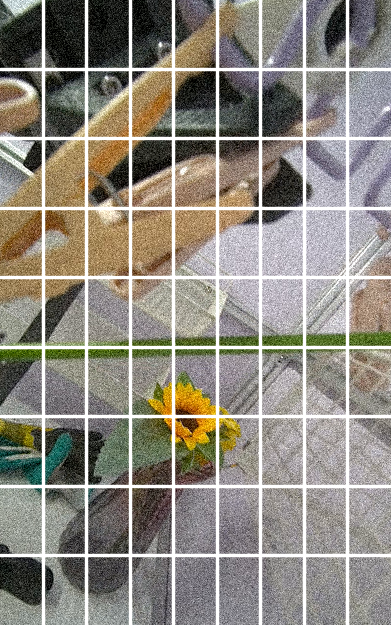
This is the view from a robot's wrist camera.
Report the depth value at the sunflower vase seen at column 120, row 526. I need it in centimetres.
36 cm
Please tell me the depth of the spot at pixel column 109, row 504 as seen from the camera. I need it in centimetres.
38 cm
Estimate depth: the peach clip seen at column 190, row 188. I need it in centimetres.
8 cm
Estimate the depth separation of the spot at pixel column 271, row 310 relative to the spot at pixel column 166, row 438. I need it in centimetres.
36 cm
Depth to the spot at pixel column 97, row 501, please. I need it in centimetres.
39 cm
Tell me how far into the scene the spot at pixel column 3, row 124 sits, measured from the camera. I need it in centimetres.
9 cm
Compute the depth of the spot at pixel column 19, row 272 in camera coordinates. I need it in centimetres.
6 cm
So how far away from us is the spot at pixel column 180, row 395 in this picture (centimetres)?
35 cm
